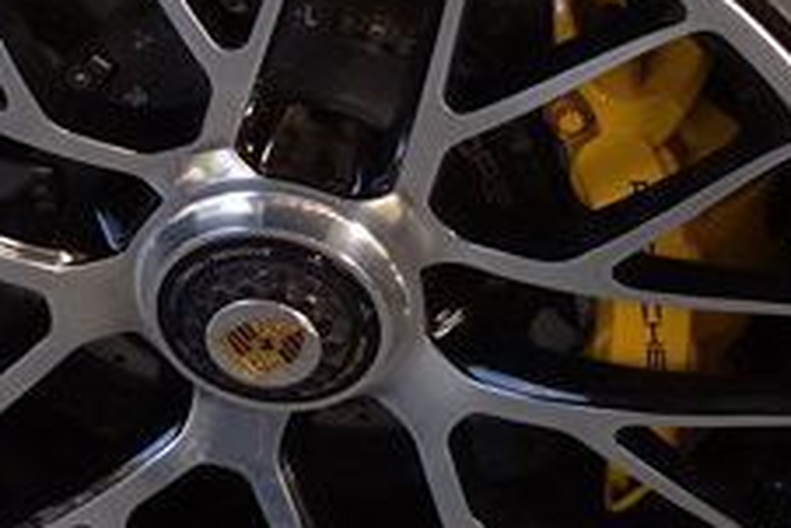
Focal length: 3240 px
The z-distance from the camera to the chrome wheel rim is 1.38 meters.
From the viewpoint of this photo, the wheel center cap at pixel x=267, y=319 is 1.39 meters away.
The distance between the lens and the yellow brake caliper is 1.40 meters.
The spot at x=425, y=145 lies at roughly 1.34 meters from the camera.
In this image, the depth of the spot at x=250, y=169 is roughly 1.37 meters.
